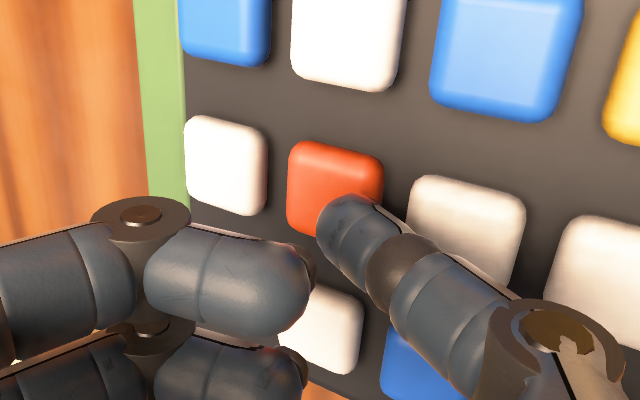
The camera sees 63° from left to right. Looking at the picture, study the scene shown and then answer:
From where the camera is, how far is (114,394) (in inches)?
3.43

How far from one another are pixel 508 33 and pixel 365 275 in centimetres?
5.6

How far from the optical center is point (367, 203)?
12.1 centimetres

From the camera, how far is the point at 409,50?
0.123 metres

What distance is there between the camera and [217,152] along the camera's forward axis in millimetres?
150

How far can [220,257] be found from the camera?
3.14 inches

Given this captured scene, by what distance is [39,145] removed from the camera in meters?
0.247

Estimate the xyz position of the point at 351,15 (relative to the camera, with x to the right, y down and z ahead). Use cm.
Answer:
(0.7, -4.1, 11.6)

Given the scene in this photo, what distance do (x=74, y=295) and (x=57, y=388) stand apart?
0.019 meters

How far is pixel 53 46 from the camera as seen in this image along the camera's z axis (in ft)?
0.712

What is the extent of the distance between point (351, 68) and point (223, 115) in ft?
0.169

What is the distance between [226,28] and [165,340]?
0.080m

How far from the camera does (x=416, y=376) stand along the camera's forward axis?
145mm

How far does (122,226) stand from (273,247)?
25 millimetres

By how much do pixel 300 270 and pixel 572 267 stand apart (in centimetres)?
6.6

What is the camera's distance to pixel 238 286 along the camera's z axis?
0.254 feet

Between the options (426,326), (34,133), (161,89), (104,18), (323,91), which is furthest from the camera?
(34,133)

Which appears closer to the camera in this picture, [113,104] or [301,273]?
[301,273]

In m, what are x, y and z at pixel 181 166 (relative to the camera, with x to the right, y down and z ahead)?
(-0.046, -0.011, 0.172)

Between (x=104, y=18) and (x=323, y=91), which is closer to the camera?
(x=323, y=91)

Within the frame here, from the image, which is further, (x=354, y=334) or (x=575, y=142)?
(x=354, y=334)

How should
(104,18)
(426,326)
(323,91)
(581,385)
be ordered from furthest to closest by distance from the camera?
(104,18) → (323,91) → (426,326) → (581,385)

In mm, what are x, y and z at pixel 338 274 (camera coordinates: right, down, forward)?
(6, 23, 158)
